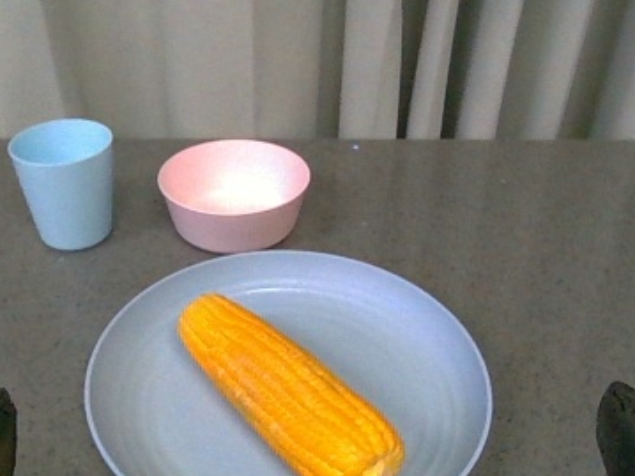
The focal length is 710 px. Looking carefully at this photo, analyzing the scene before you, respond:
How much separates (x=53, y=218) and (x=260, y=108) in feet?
0.842

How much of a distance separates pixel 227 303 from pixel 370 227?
0.641ft

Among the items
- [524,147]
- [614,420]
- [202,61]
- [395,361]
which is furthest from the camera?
[524,147]

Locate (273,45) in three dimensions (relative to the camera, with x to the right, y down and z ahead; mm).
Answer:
(-42, -179, 656)

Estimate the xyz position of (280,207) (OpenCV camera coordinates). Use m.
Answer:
(-0.028, -0.022, 0.511)

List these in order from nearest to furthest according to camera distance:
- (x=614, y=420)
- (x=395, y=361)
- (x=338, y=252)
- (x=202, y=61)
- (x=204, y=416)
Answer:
1. (x=614, y=420)
2. (x=204, y=416)
3. (x=395, y=361)
4. (x=338, y=252)
5. (x=202, y=61)

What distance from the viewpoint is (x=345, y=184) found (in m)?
0.634

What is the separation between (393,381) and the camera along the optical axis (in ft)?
1.380

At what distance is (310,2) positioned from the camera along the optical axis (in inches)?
25.80

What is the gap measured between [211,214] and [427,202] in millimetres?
202

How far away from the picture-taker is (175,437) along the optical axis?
374mm

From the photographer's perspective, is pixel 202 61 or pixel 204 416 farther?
pixel 202 61

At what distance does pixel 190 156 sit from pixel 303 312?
0.182 m

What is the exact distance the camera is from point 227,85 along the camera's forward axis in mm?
669

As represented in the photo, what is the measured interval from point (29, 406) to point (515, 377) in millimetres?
291

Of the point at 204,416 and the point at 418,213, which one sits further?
the point at 418,213

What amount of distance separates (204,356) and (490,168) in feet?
1.257

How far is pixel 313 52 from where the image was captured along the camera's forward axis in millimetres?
686

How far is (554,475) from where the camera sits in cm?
37.8

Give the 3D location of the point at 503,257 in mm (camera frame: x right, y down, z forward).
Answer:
(139, 15, 550)

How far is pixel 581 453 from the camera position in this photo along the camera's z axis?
1.288 feet

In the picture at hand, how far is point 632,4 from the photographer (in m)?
0.682

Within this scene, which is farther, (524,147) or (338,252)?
(524,147)
